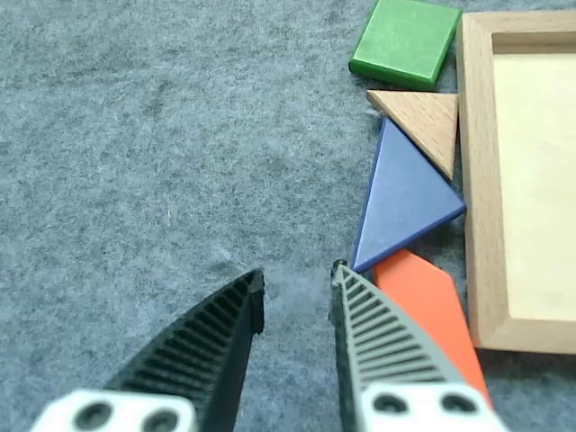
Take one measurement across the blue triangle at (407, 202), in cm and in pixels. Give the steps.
Actual size ~ 3.2 cm
Edge pixels: (368, 194), (459, 214)
Size in pixels = sqrt((459 - 368)**2 + (214 - 194)**2) = 93 px
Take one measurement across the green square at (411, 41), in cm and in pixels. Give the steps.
Actual size ~ 3.3 cm
Edge pixels: (364, 29), (445, 51)
Size in pixels = sqrt((445 - 364)**2 + (51 - 29)**2) = 84 px
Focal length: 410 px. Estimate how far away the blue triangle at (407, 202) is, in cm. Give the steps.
Distance = focal length * actual size / size in pixels = 410 * 3.2 / 93 = 14.1 cm
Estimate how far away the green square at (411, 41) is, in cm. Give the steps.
Distance = focal length * actual size / size in pixels = 410 * 3.3 / 84 = 16.1 cm
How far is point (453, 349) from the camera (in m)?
0.13
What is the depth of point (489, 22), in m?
0.16
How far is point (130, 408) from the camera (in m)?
0.07
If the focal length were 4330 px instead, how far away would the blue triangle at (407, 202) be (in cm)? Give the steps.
Distance = focal length * actual size / size in pixels = 4330 * 3.2 / 93 = 149.0 cm
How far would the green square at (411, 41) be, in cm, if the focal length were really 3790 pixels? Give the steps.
Distance = focal length * actual size / size in pixels = 3790 * 3.3 / 84 = 148.9 cm
